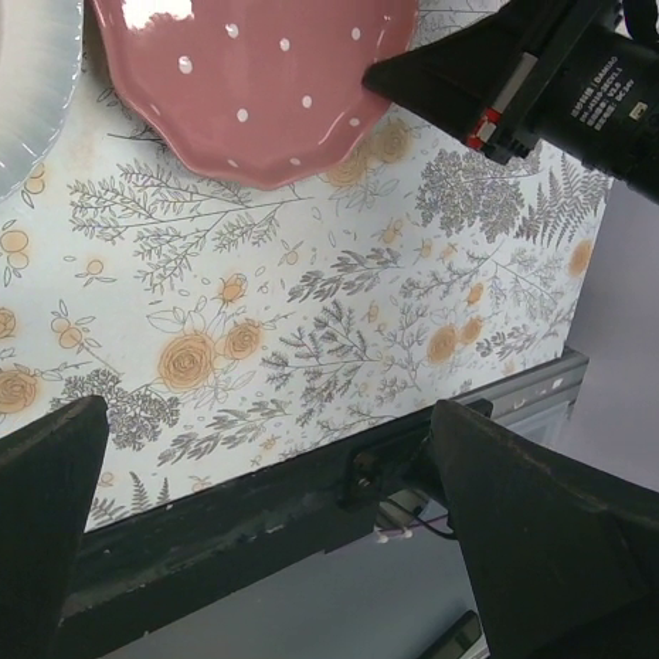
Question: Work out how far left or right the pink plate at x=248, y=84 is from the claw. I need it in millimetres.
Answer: Left: 14 millimeters

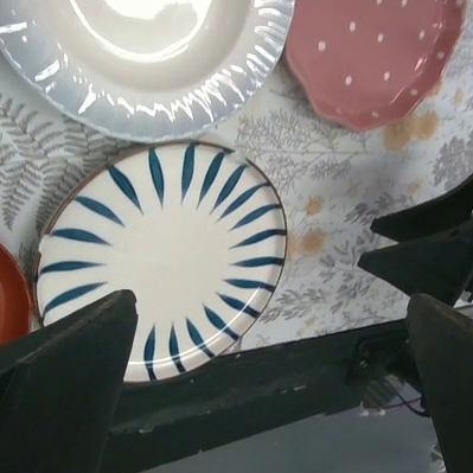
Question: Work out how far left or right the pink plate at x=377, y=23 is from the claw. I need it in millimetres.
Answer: Right: 83 millimeters

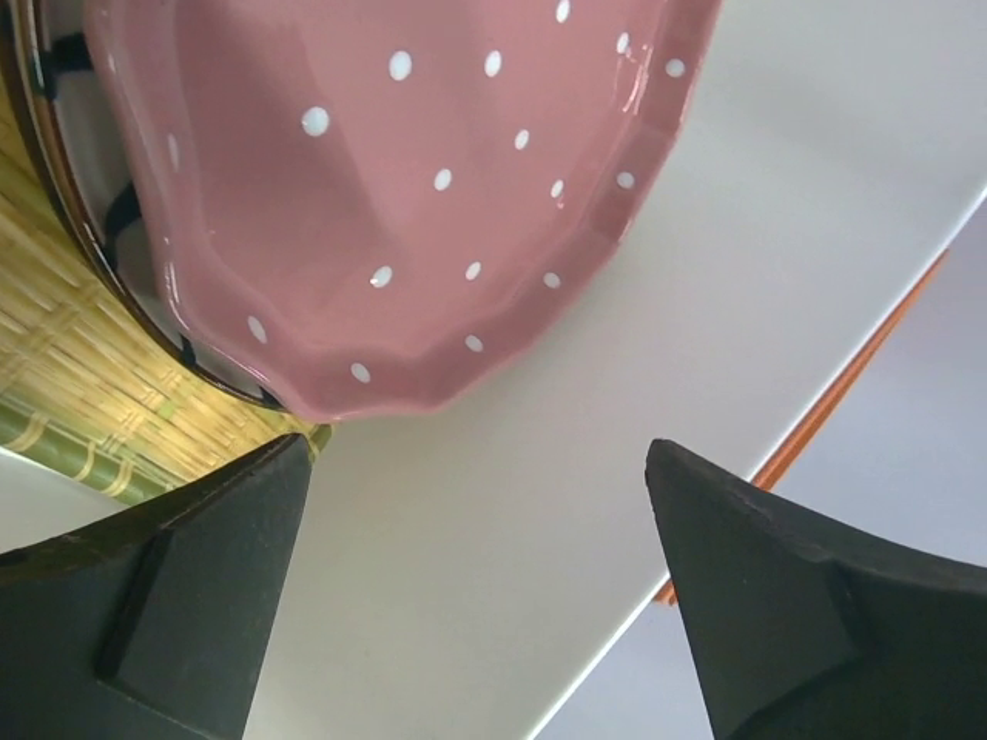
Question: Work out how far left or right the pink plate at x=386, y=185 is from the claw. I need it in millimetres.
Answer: Left: 23 millimeters

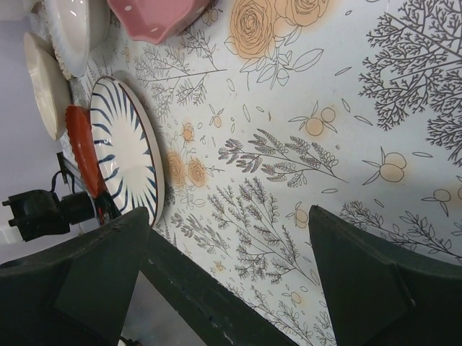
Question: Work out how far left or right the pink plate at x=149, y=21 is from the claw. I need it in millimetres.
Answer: Left: 70 millimeters

